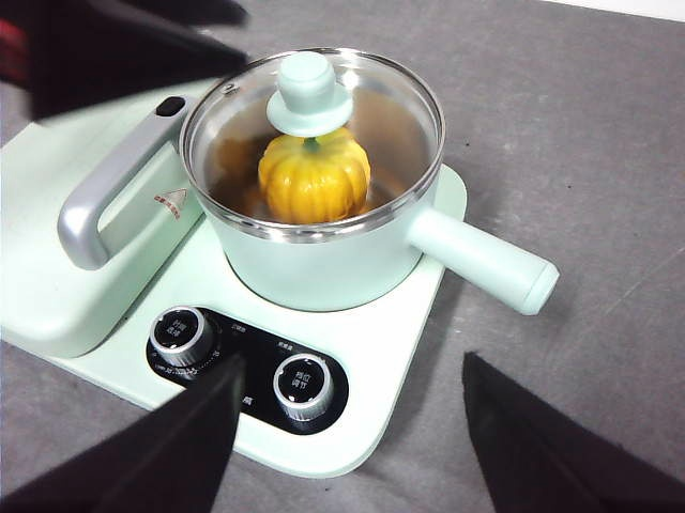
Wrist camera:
### Which one would be too big for the other's tight-fitting case, the pot handle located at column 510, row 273 or the lid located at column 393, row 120?
the lid

### Of the two sideways gaps around the pot handle, is the gap to the left border the smaller one?
no

### Sorting the image centre and the pot handle by x descending, which comes first, the object or the centre?
the object

### When sorting by increasing size, is it an error if the pot handle comes earlier than the lid?
no

